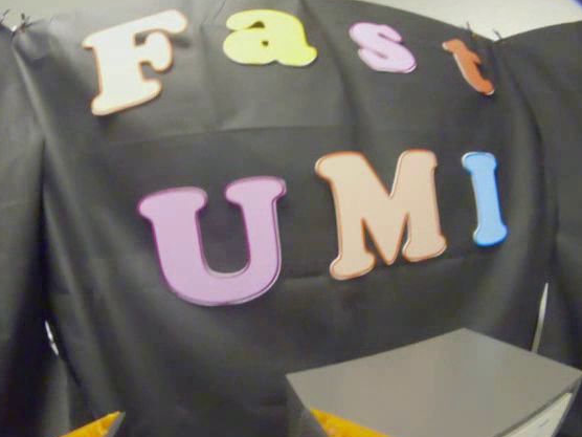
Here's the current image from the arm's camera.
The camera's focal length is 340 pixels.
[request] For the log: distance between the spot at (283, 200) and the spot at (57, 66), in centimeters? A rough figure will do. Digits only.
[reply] 55
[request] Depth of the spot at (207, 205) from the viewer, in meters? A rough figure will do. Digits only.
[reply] 0.55
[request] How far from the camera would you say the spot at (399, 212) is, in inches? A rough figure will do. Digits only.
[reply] 26
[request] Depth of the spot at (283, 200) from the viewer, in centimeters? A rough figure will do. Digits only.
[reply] 59
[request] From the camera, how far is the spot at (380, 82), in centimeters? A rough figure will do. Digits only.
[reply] 68
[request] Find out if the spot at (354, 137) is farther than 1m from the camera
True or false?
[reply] False
